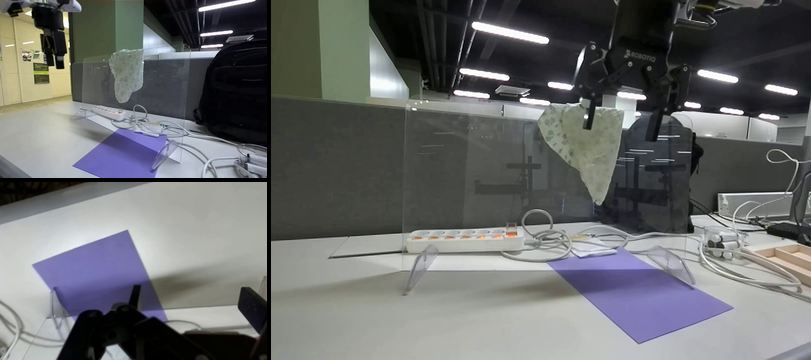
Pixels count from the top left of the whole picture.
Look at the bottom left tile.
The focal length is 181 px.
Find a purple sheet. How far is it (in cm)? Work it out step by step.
Position in the image: (97, 266)
Endpoints: (62, 306), (147, 274)
Apparent span = √((147 - 62)² + (306 - 274)²) = 91 px
True span ≈ 25.7 cm
Depth = focal length × true span / apparent span = 181 × 25.7 / 91 = 51.1 cm
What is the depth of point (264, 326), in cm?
9.4
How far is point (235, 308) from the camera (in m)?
0.60
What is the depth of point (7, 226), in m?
0.40
